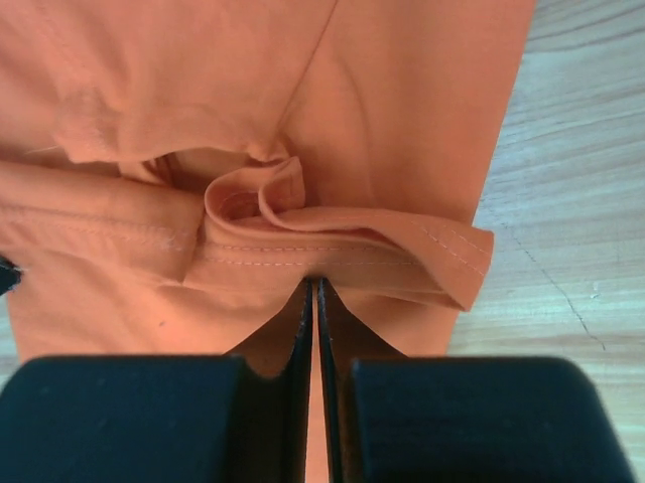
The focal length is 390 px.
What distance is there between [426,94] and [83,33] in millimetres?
113

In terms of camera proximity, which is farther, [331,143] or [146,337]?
[146,337]

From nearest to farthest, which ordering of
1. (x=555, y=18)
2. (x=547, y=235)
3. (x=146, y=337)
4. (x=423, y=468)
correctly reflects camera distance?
(x=423, y=468)
(x=555, y=18)
(x=547, y=235)
(x=146, y=337)

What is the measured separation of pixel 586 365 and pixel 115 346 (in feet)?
0.717

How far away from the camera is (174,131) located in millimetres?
125

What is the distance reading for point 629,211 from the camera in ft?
0.446

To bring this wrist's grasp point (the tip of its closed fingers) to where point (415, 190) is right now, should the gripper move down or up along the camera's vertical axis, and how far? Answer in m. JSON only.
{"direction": "up", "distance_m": 0.038}

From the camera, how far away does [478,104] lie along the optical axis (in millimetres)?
124

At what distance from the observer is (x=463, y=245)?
0.127 m

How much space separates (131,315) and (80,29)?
0.119 metres

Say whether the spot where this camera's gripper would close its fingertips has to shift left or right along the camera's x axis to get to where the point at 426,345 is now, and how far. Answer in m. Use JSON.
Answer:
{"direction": "right", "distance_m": 0.047}

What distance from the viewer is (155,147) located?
12.8 centimetres

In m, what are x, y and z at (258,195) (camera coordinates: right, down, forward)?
(-0.021, -0.016, 0.138)

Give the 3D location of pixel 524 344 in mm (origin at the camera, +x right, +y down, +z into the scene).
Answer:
(89, 45, 166)

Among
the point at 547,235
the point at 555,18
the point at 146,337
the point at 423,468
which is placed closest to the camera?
the point at 423,468

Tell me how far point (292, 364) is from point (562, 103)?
4.75 inches

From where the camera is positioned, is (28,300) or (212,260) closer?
(212,260)

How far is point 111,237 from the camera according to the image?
146mm

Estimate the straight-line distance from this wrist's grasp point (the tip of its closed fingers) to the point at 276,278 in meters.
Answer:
0.017

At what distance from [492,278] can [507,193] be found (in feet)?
0.116

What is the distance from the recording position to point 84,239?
0.152 metres

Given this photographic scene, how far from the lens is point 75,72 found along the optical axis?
0.132m

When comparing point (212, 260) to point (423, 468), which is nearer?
point (423, 468)

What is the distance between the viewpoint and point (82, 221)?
150 mm

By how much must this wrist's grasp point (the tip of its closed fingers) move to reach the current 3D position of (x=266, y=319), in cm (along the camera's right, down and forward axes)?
(-2.0, 1.2, 0.7)

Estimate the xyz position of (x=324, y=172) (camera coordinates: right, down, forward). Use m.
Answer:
(0.002, -0.024, 0.140)
